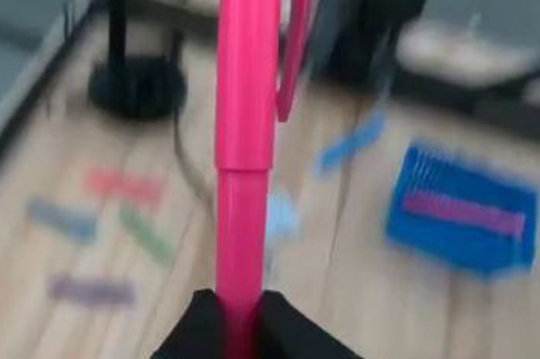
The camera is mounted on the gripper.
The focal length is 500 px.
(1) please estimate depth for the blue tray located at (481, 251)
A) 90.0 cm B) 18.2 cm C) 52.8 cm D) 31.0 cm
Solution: C
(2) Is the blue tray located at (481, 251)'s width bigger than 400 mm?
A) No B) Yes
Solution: A
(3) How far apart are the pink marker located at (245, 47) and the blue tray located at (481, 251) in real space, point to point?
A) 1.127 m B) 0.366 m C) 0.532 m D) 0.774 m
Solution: C
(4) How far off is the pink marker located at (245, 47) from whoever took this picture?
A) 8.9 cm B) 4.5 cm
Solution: A
